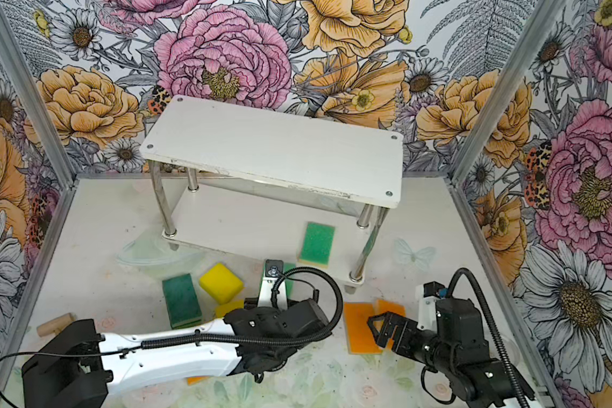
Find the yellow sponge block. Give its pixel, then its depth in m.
(224, 286), 0.992 m
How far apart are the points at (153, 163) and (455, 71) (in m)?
0.791
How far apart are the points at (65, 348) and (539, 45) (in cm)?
113.3
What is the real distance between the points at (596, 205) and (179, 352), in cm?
83.4
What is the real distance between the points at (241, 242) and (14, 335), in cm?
58.1
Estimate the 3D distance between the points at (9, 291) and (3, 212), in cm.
19.1
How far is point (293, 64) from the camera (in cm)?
102.0
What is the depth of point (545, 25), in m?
0.911
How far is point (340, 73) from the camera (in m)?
1.037
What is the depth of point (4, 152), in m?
0.967
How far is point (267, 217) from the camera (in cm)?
107.0
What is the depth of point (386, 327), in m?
0.741
